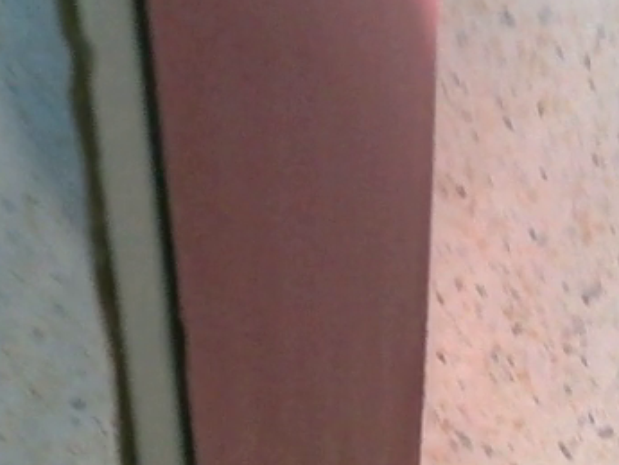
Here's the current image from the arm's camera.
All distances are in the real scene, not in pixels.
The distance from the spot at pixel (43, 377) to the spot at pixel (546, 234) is 16.4 centimetres.
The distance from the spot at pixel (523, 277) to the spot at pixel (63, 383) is 14.9 centimetres.
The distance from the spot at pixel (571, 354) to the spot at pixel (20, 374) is 17.4 centimetres.
